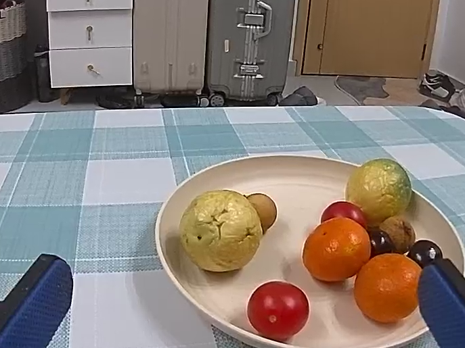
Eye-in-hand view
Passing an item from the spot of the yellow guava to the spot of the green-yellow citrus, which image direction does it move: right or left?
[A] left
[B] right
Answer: B
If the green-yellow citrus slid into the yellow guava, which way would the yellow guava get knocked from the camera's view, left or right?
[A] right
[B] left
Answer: B
